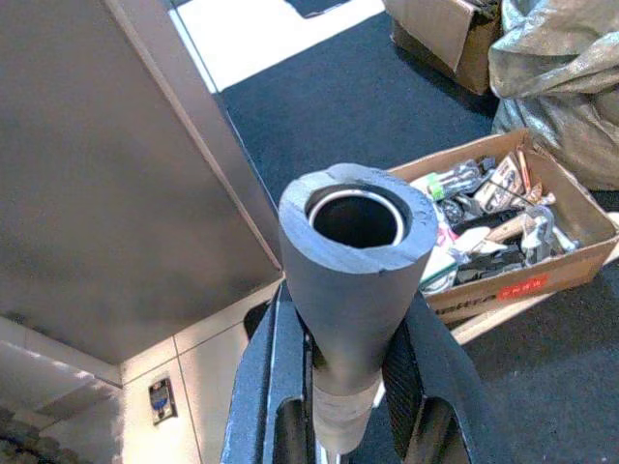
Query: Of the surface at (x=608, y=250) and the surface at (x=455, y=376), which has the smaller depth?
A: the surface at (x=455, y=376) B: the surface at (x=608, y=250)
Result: A
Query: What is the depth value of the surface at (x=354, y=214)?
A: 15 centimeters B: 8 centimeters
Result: B
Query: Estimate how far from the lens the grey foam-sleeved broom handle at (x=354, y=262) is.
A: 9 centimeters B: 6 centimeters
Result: B
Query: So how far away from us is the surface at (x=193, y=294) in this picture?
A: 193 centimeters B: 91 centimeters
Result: B
